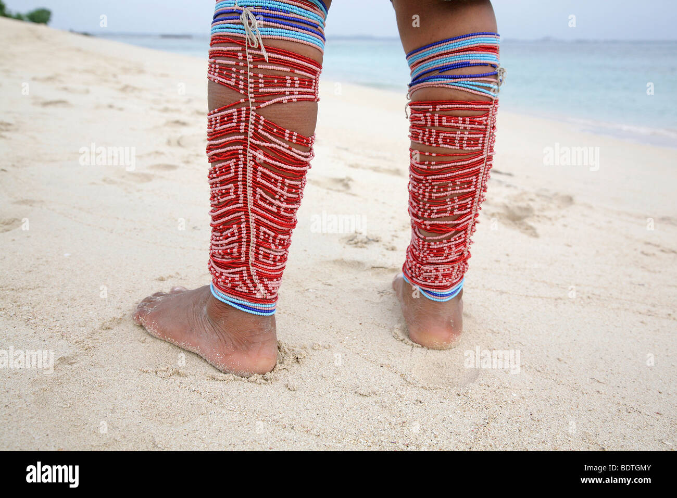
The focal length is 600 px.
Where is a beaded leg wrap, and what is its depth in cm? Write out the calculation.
Pixel: (453, 169)
Edge pixels: (433, 299), (465, 34)
Apparent size = √((465 − 433)² + (299 − 34)²) = 267 px
Physical size ≈ 29.4 cm
Distance from the camera = focal length × physical size / apparent size = 600 × 29.4 / 267 = 66.1 cm
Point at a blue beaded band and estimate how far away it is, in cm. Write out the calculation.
Pixel: (457, 60)
Edge pixels: (409, 65), (498, 60)
Apparent size = √((498 − 409)² + (65 − 60)²) = 89 px
Physical size ≈ 9.5 cm
Distance from the camera = focal length × physical size / apparent size = 600 × 9.5 / 89 = 64.0 cm
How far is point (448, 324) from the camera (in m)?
0.72
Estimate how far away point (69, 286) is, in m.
0.76
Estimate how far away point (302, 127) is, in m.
0.58
